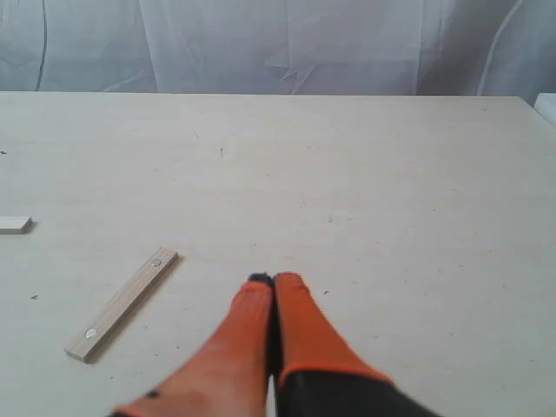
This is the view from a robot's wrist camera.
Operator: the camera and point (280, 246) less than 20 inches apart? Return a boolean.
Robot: true
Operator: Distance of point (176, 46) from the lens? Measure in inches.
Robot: 29.2 inches
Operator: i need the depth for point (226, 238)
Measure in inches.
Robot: 15.4 inches
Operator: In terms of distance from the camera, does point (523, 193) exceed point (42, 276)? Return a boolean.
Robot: true
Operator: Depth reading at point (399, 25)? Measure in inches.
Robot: 27.1 inches
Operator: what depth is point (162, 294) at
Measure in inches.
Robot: 13.3 inches
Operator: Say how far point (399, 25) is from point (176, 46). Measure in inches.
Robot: 14.6 inches
